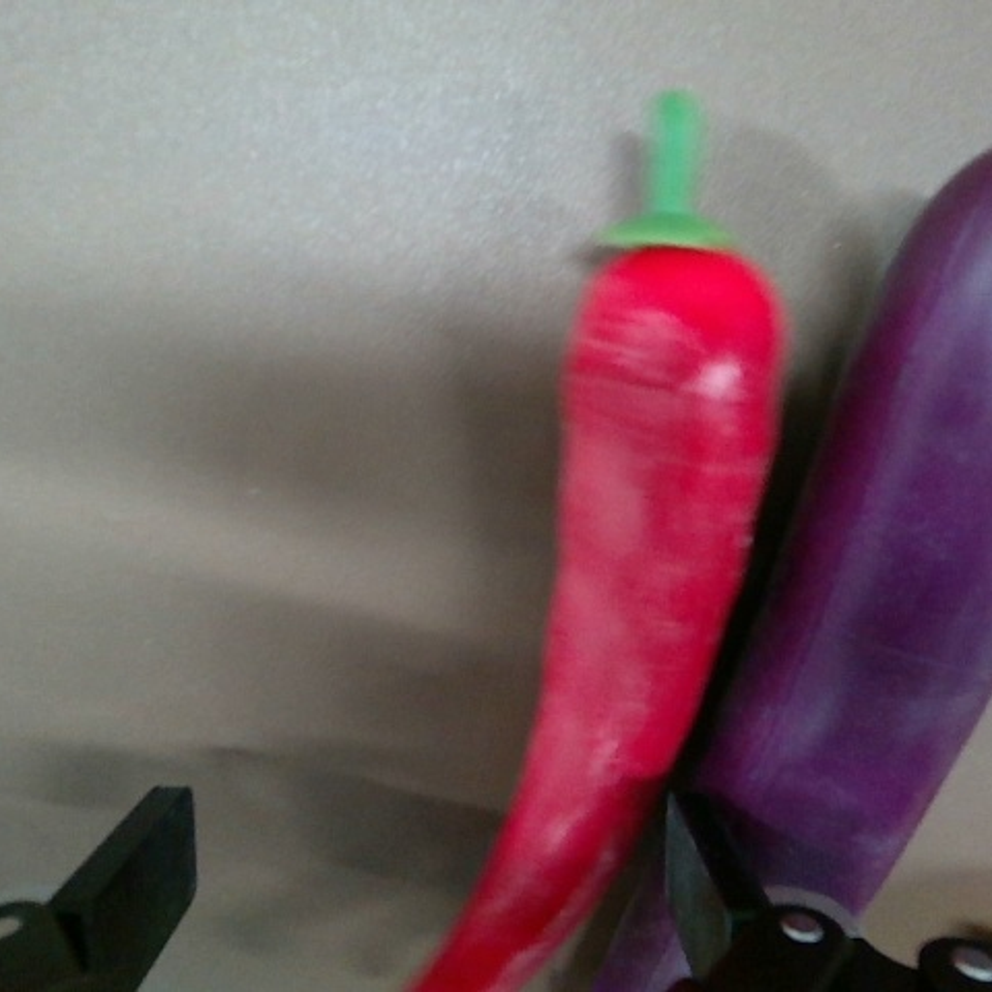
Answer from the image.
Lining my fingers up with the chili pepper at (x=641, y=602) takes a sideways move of 3.5 centimeters to the right.
